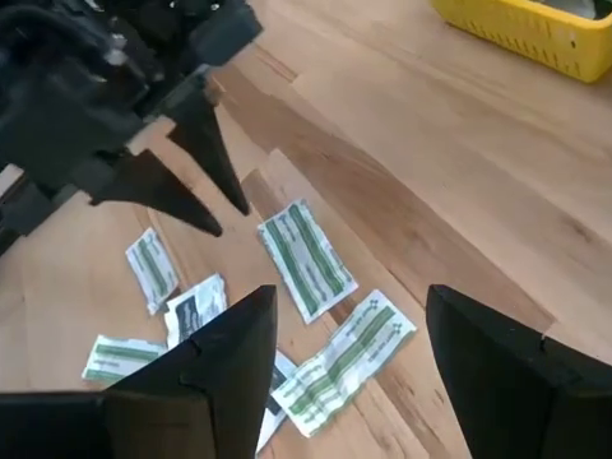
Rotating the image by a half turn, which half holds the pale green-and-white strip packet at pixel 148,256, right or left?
Right
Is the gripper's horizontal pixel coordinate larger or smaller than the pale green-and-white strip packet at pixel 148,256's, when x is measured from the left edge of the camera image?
Larger
